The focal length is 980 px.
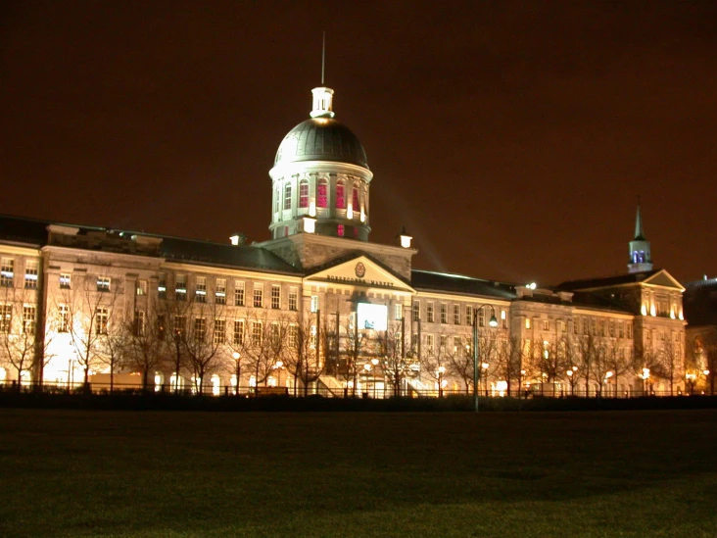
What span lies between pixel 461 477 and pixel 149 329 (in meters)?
61.8

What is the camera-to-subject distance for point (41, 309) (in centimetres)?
7540

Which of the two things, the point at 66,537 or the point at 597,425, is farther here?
the point at 597,425

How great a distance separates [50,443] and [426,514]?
523 inches

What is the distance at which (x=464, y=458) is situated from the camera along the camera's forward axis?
22.9 meters

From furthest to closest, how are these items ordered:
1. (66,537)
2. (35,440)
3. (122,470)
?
1. (35,440)
2. (122,470)
3. (66,537)

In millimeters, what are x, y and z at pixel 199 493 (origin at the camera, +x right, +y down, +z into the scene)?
(-2615, 3685, 16121)

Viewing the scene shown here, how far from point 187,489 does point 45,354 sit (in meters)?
59.9

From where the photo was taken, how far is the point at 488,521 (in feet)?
45.1

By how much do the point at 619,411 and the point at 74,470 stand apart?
5160cm

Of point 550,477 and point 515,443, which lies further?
point 515,443

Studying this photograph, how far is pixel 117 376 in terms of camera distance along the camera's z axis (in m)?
77.0

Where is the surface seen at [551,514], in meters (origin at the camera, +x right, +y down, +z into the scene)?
(2.82, 3.59, 14.32)

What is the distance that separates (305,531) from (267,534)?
0.52 metres

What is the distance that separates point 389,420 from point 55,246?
1683 inches

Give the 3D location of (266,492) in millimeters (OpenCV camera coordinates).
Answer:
(-1525, 3719, 16341)

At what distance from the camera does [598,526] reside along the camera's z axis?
1347 cm

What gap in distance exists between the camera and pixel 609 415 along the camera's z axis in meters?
51.6

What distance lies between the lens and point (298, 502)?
50.4 ft

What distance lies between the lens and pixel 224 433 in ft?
98.7

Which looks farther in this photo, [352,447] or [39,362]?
[39,362]

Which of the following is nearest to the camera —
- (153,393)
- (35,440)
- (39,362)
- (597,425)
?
(35,440)

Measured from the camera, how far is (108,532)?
501 inches
